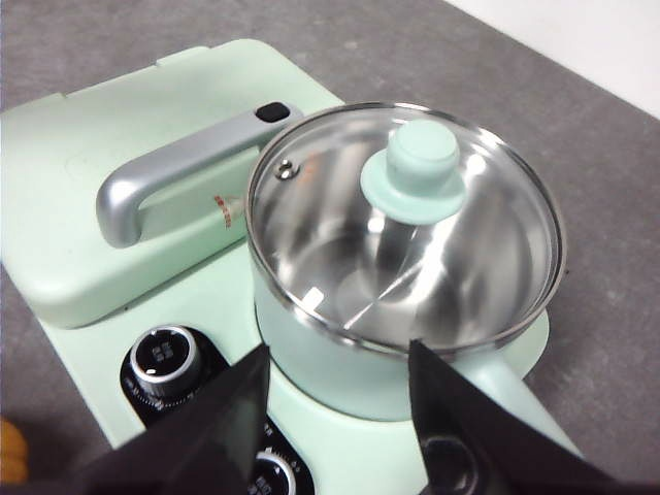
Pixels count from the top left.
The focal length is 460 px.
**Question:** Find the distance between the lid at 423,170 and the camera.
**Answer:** That's 19.3cm.

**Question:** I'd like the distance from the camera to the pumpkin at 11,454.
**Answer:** About 24.3cm.

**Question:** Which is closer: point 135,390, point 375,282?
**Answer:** Point 135,390, by the look of it.

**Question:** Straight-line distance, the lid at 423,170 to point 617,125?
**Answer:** Just about 46.2cm.

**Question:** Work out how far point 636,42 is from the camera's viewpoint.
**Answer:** 53.8cm from the camera.

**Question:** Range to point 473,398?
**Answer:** Somewhere near 8.9cm.

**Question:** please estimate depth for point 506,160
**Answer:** I'd estimate 25.3cm.

